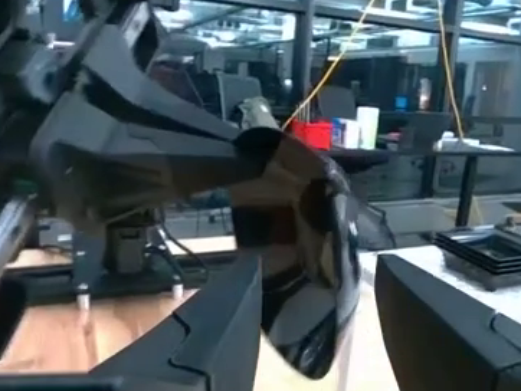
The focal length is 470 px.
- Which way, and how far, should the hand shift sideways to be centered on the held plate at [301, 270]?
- Left: 3mm.
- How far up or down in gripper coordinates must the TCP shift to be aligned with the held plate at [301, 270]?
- Down: 31mm.
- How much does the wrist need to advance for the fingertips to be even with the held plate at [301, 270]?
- 54mm.
